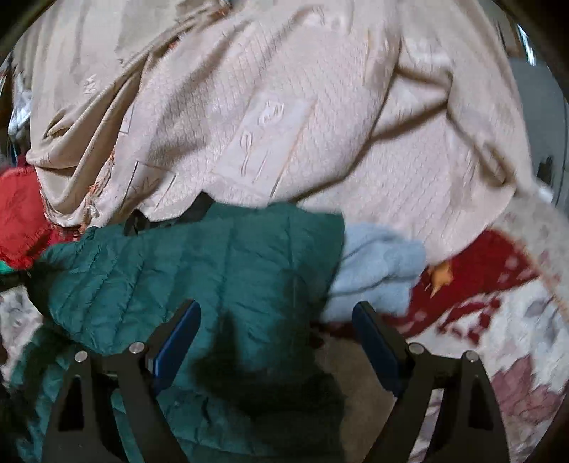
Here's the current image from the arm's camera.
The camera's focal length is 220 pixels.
Give the pixel coordinates of a pale blue towel. (373, 267)
Find a heaped beige bedspread. Give the pixel, then the depth in inches. (284, 118), 11.4 inches
What's the depth to the spot at (376, 142) in inches? Around 11.4 inches
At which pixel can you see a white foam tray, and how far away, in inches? Not found
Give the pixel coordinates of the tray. Not in frame
